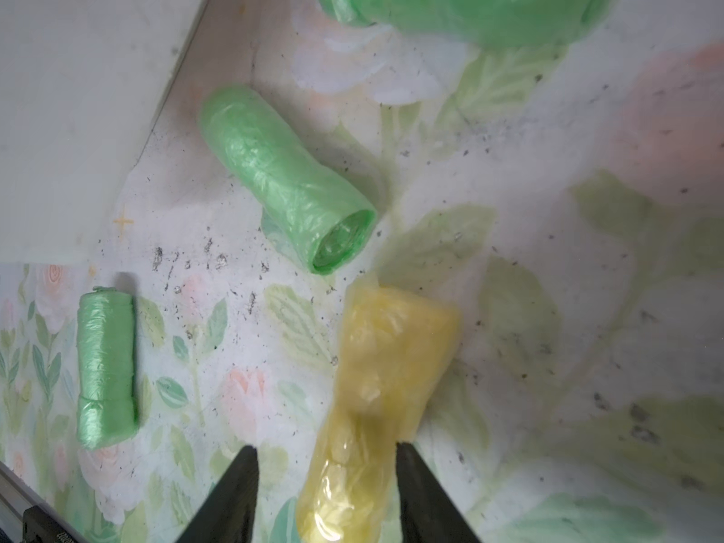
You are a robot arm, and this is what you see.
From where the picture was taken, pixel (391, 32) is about 14.9 cm away.
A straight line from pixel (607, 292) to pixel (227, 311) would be 18.2 cm long.
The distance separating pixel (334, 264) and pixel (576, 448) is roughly 11.1 cm.
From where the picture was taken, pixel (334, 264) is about 14.2 cm away.
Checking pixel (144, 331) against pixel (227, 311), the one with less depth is pixel (227, 311).
